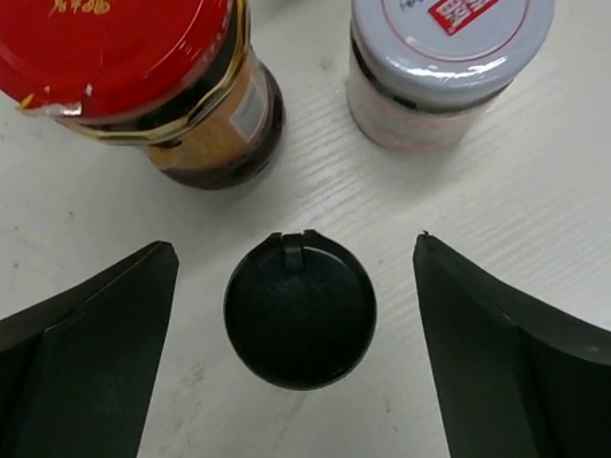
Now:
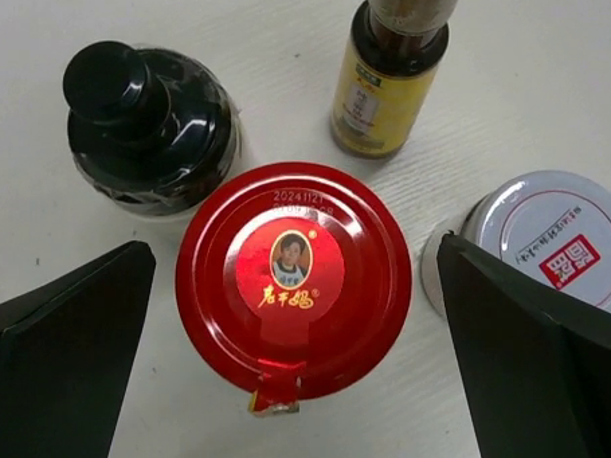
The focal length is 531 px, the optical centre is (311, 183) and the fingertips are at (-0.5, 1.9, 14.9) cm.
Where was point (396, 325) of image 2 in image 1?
[214, 28]
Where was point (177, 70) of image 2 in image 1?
out of view
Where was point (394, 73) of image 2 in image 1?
out of view
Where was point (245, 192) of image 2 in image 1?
out of view
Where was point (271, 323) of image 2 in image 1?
[62, 32]
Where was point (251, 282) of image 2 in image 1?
out of view
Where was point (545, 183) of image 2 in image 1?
out of view
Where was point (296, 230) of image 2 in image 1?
out of view
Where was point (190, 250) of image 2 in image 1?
out of view
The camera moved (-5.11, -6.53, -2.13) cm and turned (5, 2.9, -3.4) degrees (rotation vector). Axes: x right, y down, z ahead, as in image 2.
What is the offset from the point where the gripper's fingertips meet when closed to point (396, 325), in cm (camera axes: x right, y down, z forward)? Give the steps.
Same point in image 1: (214, 28)
Lens distortion: small
With the camera's turn undone = (214, 28) rotated by (-5, -2.9, 3.4) degrees = (196, 70)
Parallax in y = 70 - 325 = -255 px
Pixels from centre = 70 - 183 = -113 px
Depth = (focal length * move down - pixels from centre * move ahead) / parallax = (531 * (-6.53) - (-113) * (-2.13)) / (-255) = (-3467.43 - 240.69) / (-255) = -3708.12 / (-255) = 14.5 cm
Right of the camera = (x - centre x) * depth / focal length = (396 - 311) * 14.5 / 531 = 2.3 cm
Down from the camera = (y - centre y) * depth / focal length = (325 - 183) * 14.5 / 531 = 3.9 cm
From the fingertips = (right, down, depth) - fingertips = (2.3, 3.9, 14.5) - (-0.5, 1.9, 14.9) = (2.8, 2.0, -0.4) cm
Between the fingers? maybe
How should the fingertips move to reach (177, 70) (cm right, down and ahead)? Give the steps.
Same point in image 1: out of view, so can't triangulate
Depth by eye ≈ 18.2 cm
Right of the camera = (x - centre x) * depth / focal length = (177 - 311) * 18.2 / 531 = -4.6 cm
Down from the camera = (y - centre y) * depth / focal length = (70 - 183) * 18.2 / 531 = -3.9 cm
From the fingertips = (right, down, depth) - fingertips = (-4.6, -3.9, 18.2) - (-0.5, 1.9, 14.9) = (-4.1, -5.8, 3.3) cm
Between the fingers? no
